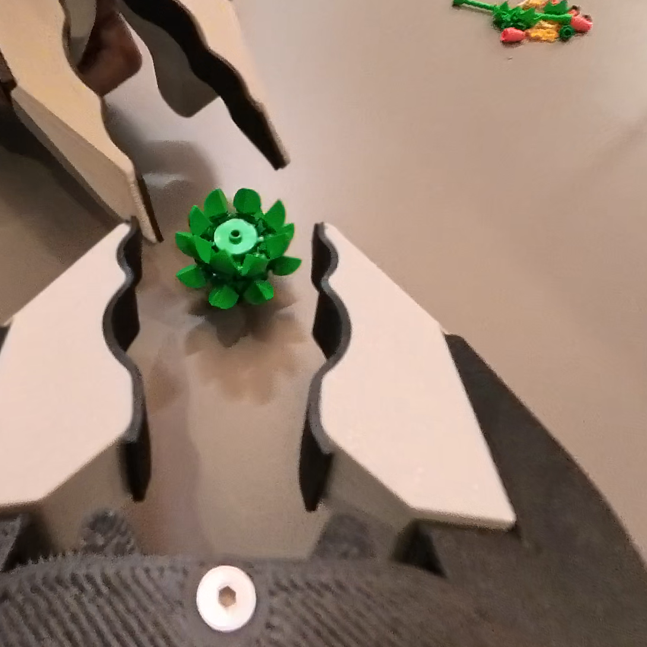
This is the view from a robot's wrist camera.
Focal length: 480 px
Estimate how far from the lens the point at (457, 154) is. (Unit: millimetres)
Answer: ~247 millimetres
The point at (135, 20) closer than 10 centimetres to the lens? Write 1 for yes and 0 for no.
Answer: 0
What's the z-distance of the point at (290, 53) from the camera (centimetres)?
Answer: ~27.4 centimetres
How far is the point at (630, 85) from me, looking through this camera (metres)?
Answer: ~0.284 metres
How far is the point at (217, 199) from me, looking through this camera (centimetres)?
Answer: ~17.0 centimetres
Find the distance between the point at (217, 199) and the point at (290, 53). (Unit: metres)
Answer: ~0.159 metres
